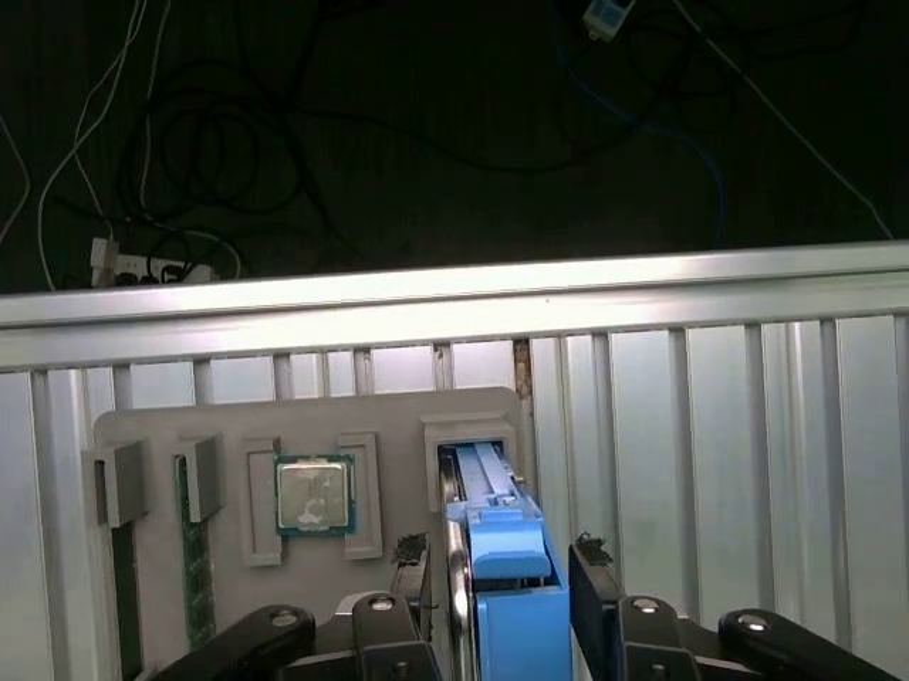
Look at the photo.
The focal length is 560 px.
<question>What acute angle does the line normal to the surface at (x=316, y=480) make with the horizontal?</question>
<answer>89°.</answer>
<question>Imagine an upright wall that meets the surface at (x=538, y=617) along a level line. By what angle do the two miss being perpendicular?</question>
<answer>2°.</answer>
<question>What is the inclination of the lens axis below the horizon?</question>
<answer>88°.</answer>
